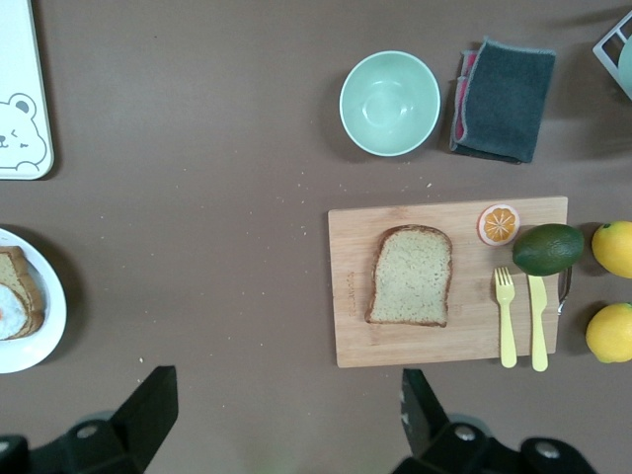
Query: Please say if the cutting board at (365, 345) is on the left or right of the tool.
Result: right
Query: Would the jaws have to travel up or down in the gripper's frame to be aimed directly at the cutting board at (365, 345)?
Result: down
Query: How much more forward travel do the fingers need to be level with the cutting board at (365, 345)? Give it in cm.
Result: 38.5 cm
